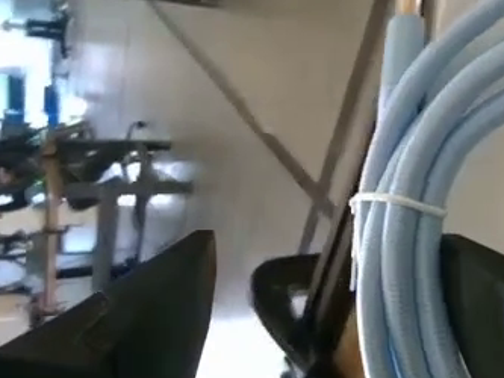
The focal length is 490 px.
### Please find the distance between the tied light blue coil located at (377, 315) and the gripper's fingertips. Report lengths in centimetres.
1.8 centimetres

